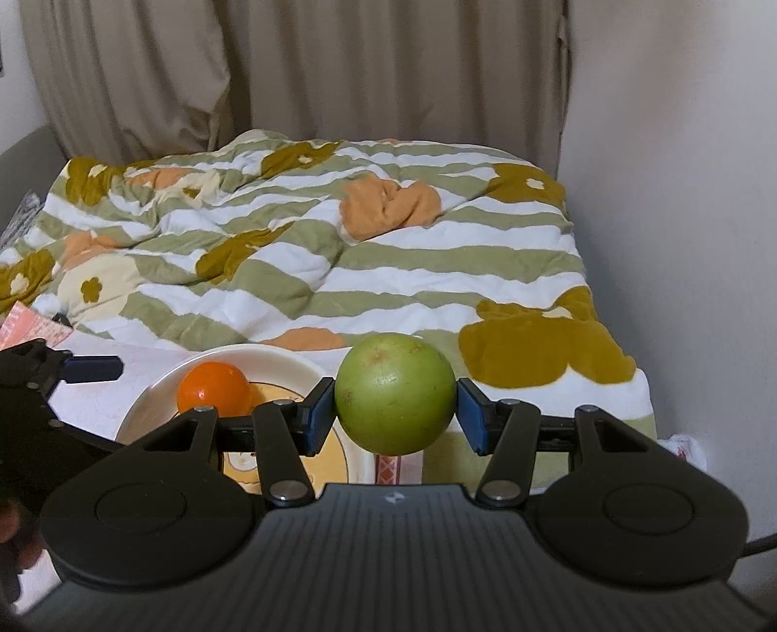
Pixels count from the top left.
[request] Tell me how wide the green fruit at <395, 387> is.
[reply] Approx. 4.2 centimeters.
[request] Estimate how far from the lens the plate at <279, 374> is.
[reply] Approx. 26.4 centimeters.
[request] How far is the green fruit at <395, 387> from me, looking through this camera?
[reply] Approx. 11.5 centimeters.
